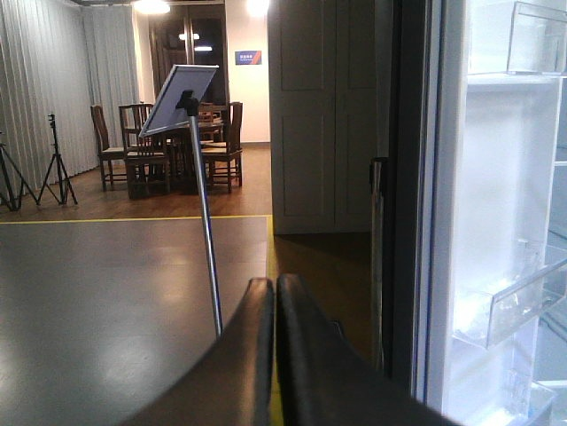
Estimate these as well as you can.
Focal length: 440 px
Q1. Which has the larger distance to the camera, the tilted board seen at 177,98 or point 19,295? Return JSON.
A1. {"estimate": "point 19,295"}

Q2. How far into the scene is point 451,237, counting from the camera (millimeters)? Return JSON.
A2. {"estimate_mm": 613}

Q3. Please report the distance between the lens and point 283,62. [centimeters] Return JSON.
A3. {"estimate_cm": 335.6}

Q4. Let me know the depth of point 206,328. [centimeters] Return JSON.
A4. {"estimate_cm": 209.7}

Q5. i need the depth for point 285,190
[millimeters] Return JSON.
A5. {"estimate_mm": 3600}

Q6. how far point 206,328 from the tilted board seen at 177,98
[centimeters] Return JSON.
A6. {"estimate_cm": 126.0}

